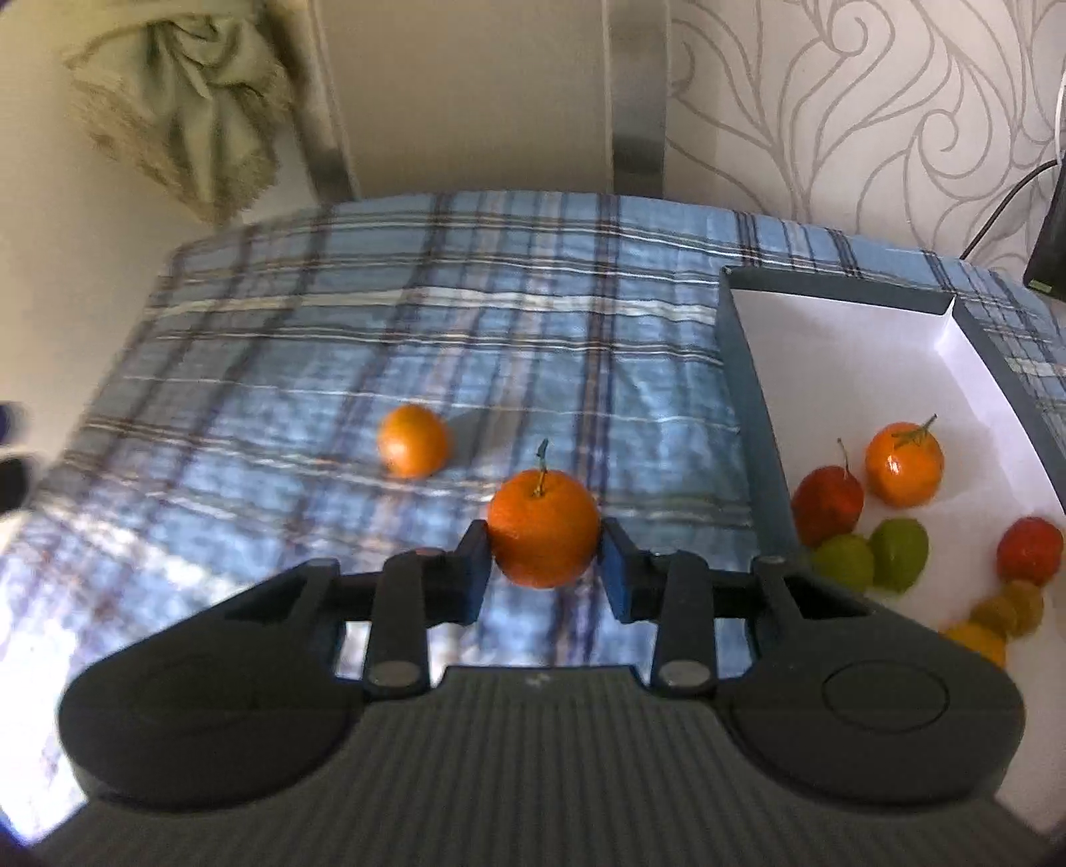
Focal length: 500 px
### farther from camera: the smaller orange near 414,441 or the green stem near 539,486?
smaller orange

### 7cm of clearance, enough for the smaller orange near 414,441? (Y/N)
Y

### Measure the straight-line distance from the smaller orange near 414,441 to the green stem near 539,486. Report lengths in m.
0.090

